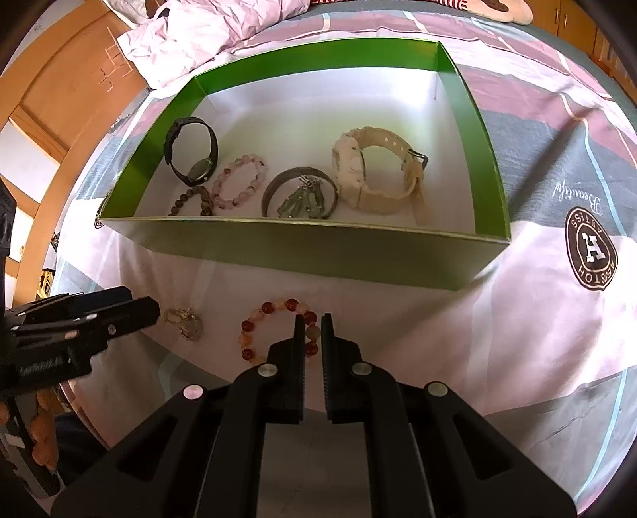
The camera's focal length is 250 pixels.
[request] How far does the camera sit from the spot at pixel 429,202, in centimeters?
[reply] 15.8
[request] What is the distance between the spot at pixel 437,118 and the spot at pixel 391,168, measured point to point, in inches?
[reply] 3.3
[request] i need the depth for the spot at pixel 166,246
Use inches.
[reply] 6.8
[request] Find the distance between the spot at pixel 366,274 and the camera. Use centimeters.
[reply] 13.9
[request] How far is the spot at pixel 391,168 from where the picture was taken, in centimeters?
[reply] 17.6
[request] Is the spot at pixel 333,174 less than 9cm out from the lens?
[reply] no
